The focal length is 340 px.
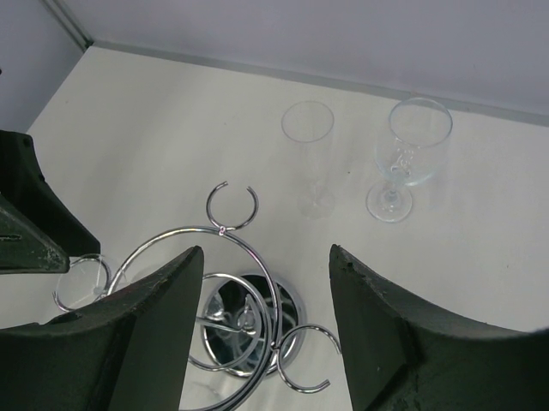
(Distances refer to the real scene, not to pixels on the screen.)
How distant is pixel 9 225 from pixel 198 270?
0.551 feet

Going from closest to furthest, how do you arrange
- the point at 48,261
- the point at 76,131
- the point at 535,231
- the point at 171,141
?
the point at 48,261, the point at 535,231, the point at 171,141, the point at 76,131

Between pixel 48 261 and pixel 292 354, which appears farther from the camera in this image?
pixel 292 354

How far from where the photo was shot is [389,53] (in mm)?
550

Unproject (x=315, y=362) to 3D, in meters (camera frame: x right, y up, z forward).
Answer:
(0.054, -0.204, 0.441)

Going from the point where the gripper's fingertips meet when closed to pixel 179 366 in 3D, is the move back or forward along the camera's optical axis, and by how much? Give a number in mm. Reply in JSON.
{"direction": "back", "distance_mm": 39}

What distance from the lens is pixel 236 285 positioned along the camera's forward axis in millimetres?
479

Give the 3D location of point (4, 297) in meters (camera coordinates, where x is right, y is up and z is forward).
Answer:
(-0.443, -0.147, 0.545)

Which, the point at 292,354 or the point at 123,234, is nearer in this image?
the point at 292,354

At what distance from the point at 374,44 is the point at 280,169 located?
25.5 cm

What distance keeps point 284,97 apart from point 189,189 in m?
0.246

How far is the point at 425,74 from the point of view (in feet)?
1.836

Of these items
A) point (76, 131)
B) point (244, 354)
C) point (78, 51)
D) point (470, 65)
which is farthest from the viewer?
point (78, 51)

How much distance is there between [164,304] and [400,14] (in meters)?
0.545

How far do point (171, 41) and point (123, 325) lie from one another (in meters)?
0.771

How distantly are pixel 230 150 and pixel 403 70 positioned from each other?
0.327 meters

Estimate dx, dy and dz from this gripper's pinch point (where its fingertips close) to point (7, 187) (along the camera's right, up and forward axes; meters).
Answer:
(-0.210, 0.037, 0.117)

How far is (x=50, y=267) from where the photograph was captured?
22.7cm

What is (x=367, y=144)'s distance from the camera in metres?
0.561

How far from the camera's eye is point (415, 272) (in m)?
0.467

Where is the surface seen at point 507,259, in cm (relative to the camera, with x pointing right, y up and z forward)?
(32.0, -7.0, 45.6)

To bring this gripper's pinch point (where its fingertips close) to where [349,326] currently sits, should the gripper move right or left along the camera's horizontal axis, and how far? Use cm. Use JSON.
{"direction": "right", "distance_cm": 2.9}

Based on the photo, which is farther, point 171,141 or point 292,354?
point 171,141

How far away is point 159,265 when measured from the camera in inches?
20.81

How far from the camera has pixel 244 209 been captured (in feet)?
1.792

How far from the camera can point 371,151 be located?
0.554m

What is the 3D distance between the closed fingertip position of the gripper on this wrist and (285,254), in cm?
36.1
